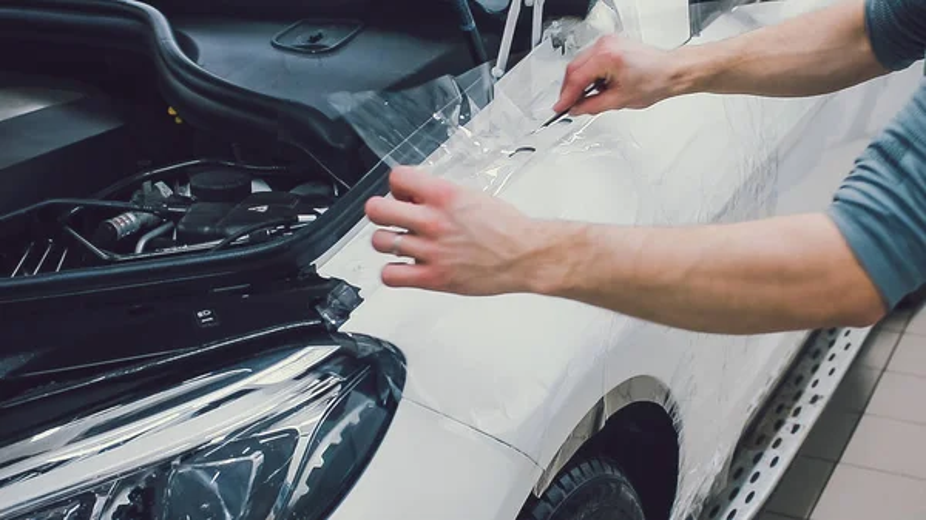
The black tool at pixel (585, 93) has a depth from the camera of 173.9 cm.
